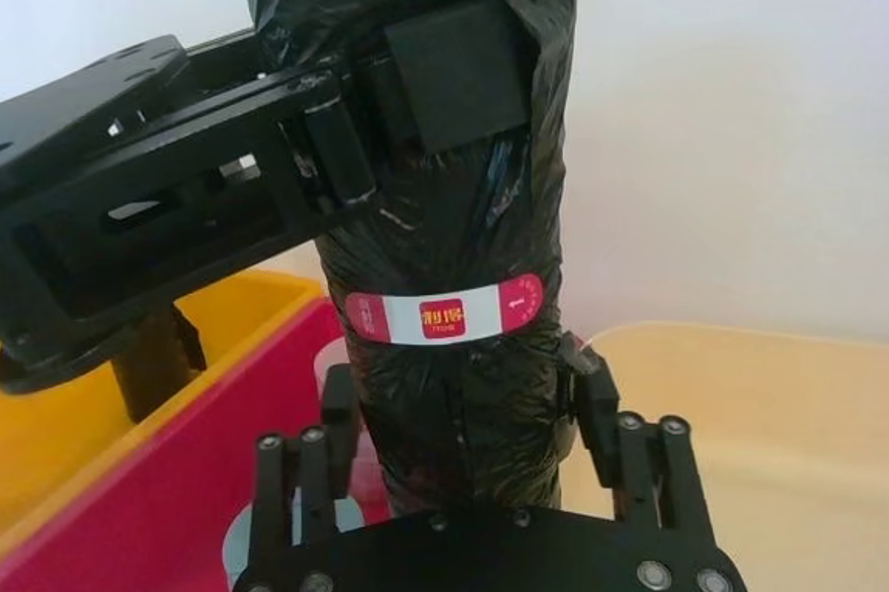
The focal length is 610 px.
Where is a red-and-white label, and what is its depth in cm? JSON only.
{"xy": [493, 309], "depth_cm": 12.1}
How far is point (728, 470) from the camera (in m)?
0.341
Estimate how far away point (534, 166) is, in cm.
10.9
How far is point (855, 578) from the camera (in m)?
0.282
